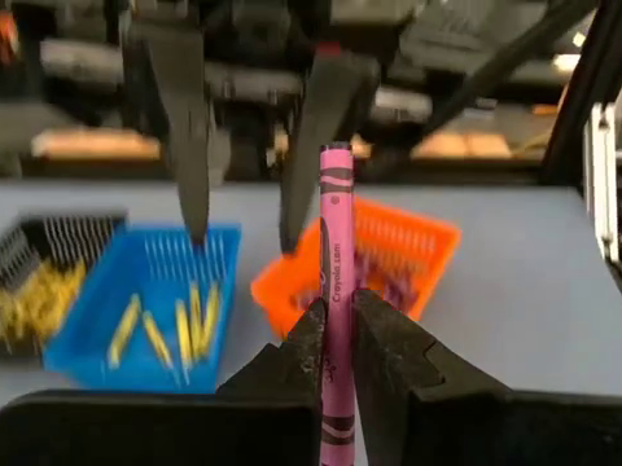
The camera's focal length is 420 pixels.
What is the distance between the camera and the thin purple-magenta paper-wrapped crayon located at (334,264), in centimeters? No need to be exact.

10 cm

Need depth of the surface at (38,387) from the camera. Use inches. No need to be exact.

12 in

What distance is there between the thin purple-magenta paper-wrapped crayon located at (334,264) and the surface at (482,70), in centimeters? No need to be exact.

41 cm

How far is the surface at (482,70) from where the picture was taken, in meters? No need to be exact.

0.43 m

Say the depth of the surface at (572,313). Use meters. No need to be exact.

0.36 m

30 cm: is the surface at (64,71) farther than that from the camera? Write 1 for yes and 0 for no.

0

